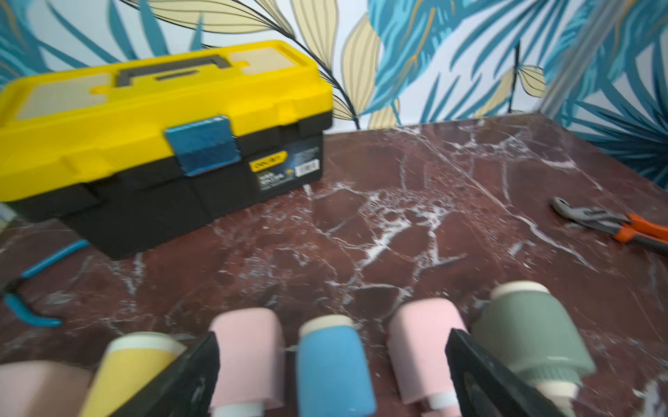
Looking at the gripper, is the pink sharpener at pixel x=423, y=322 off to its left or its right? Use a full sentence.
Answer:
Compared with the jaws, the pink sharpener at pixel x=423, y=322 is off to the right.
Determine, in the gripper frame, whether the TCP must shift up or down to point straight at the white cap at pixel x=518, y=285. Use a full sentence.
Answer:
For pointing at the white cap at pixel x=518, y=285, the required vertical shift in gripper coordinates is down.
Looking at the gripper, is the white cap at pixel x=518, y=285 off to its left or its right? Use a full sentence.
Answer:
Compared with the jaws, the white cap at pixel x=518, y=285 is off to the right.
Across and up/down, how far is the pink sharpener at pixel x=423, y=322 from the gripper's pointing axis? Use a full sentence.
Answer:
In the gripper's own frame, pointing the fingers straight at the pink sharpener at pixel x=423, y=322 calls for a shift of 7.7 cm right and 8.6 cm down.
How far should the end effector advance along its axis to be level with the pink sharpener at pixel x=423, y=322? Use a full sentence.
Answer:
To be level with the pink sharpener at pixel x=423, y=322, the gripper must still advance 7.5 cm.
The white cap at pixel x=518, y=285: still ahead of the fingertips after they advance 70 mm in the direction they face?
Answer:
yep
